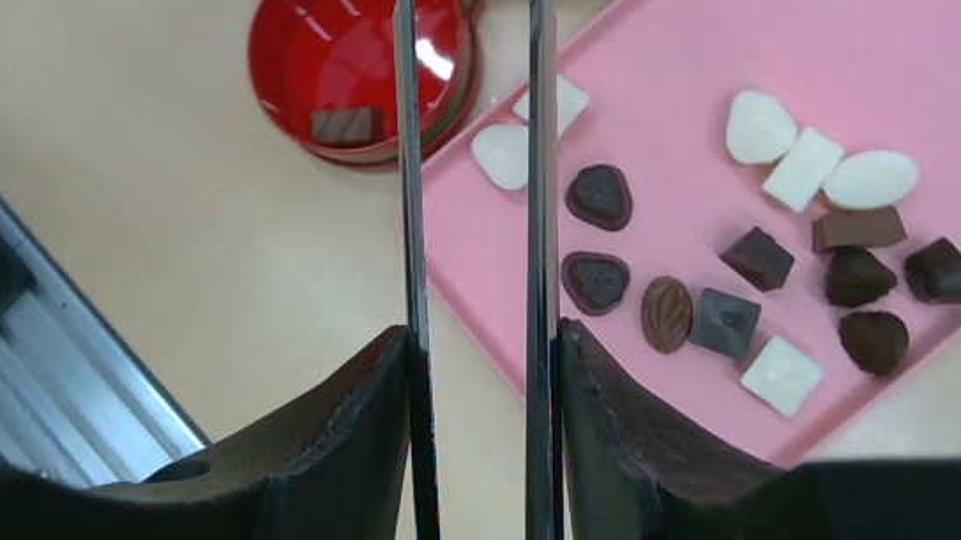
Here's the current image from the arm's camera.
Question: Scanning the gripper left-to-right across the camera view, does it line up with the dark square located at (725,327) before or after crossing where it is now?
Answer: after

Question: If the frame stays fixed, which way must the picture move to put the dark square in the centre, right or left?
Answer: left

